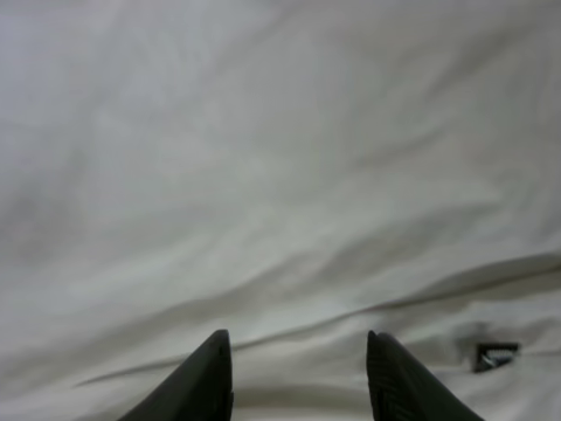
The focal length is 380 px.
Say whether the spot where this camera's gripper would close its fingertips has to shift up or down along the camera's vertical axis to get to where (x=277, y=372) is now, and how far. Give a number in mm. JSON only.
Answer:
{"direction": "down", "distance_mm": 35}

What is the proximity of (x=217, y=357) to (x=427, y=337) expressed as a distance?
0.380 feet

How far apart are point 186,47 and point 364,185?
0.284 ft

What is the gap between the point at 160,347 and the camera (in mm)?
160

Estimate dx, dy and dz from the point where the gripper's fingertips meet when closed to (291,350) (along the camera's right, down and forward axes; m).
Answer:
(-0.002, 0.025, 0.066)

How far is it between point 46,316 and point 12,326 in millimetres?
14

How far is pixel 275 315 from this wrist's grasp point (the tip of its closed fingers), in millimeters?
65

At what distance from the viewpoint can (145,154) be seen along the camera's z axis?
15.0 cm

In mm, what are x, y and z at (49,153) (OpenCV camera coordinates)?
(-87, -22, 150)

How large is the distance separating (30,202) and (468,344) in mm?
190

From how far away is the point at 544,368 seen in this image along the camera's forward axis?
0.538ft

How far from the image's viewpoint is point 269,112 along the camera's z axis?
0.486 ft

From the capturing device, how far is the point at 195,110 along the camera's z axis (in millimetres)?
148

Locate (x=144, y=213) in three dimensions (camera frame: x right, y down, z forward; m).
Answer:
(-0.053, 0.001, 0.153)

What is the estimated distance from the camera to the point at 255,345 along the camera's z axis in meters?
0.160

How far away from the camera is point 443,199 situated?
15.3cm

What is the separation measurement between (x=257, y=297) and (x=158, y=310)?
0.133 ft

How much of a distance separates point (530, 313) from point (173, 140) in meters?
0.169

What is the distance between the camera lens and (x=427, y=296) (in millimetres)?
159

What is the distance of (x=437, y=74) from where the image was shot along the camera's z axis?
5.77 inches

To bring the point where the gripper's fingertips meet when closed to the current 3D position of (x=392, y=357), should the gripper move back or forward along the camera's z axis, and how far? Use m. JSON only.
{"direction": "back", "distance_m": 0.020}

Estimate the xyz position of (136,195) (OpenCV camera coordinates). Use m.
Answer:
(-0.056, -0.006, 0.152)
